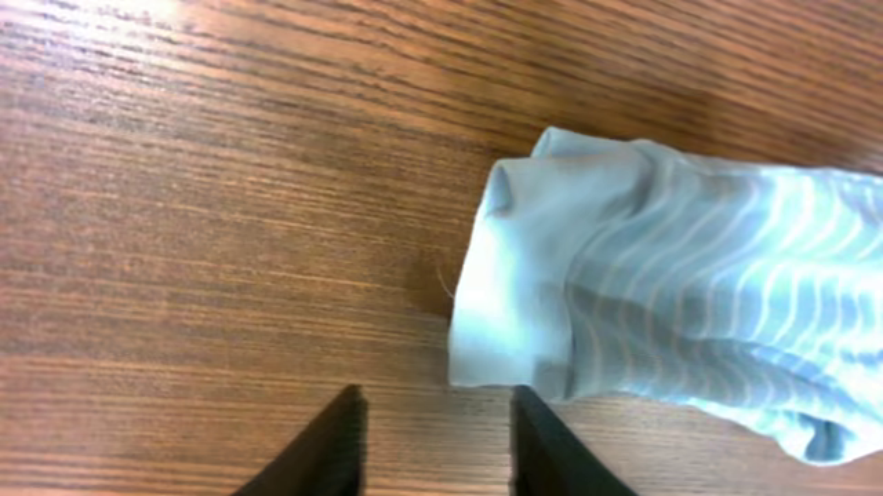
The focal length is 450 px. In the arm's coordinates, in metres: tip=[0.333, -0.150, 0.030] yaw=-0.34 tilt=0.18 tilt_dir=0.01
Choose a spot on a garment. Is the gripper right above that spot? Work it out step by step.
Garment: at (672, 276)
Spot straight below the gripper: (415, 309)
Gap right in the picture ≈ 0.073 m
Gap up in the picture ≈ 0.012 m
Picture right, in the arm's axes = (cos(yaw), sin(yaw)) = (cos(-0.34), sin(-0.34)) = (0.943, -0.333)
Picture up, in the arm's axes = (-sin(yaw), cos(yaw)) = (0.333, 0.943)
Move = gap right × picture right + gap up × picture up = 0.073 × (0.943, -0.333) + 0.012 × (0.333, 0.943) = (0.073, -0.013) m
Goal = tip + move = (0.333, -0.150) + (0.073, -0.013) = (0.406, -0.163) m
Distance to move = √(0.073² + (-0.013)²) = 0.074 m
Lined up (within 0.02 m)? 0.074 ≥ 0.02, so no
